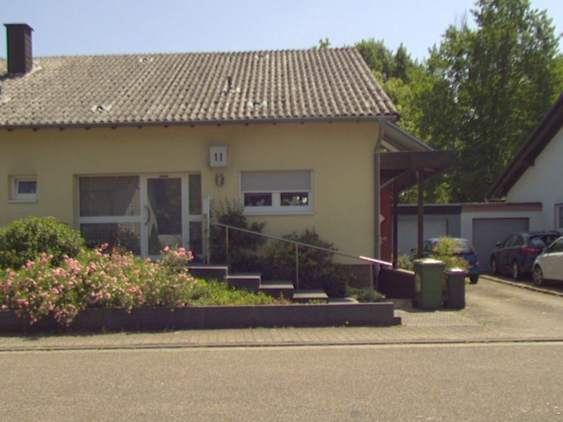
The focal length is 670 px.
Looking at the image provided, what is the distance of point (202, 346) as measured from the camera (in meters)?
9.42

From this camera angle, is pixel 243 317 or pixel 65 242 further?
pixel 65 242

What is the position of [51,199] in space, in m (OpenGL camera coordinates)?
(-5.26, 0.25, -14.95)

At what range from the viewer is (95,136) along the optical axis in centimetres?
1503

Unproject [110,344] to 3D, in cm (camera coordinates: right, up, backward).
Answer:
(-251, -190, -953)

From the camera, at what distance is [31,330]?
10790mm

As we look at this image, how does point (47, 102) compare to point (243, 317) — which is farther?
point (47, 102)

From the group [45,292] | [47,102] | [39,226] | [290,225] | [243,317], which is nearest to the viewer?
[45,292]

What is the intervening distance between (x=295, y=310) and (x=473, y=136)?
40.0 meters

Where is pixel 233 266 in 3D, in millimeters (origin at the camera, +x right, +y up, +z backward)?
(-1027, -1143, -13888)

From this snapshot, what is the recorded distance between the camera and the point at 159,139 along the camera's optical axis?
15028mm

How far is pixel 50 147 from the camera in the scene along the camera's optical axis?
49.2 ft

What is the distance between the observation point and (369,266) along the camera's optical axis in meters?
15.1

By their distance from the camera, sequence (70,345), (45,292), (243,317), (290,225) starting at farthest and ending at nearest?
(290,225) → (243,317) → (45,292) → (70,345)

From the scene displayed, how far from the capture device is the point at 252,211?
15.2 meters

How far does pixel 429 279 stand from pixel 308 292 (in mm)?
3217

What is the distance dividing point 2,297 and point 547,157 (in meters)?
21.4

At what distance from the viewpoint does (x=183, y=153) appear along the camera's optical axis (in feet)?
49.3

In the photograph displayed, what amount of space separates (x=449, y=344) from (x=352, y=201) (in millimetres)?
5861

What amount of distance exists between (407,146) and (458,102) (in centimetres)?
2877

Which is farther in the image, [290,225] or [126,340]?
[290,225]

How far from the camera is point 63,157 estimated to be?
1500cm

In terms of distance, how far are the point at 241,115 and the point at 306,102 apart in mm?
1793
